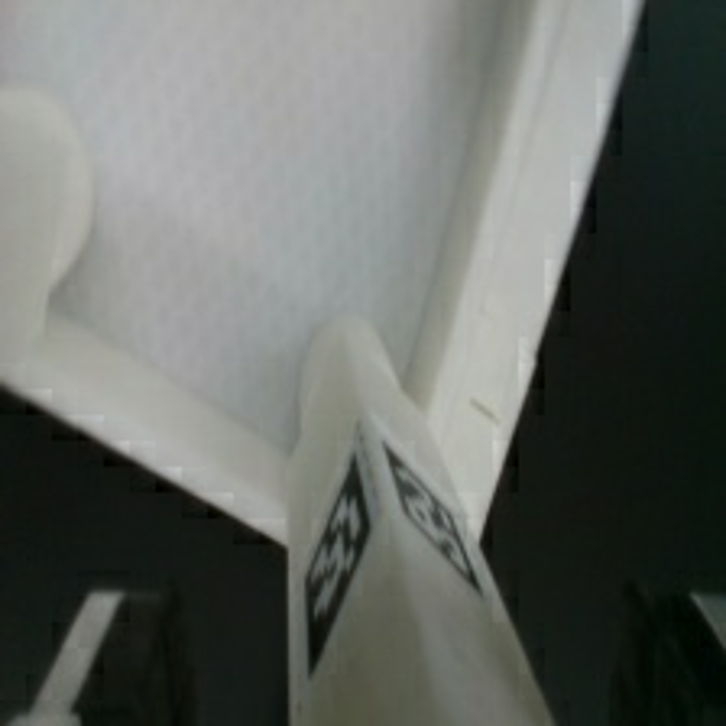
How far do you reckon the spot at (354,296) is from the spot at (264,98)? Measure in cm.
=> approx 4.7 centimetres
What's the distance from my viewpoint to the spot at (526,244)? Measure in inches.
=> 6.1 inches, roughly.
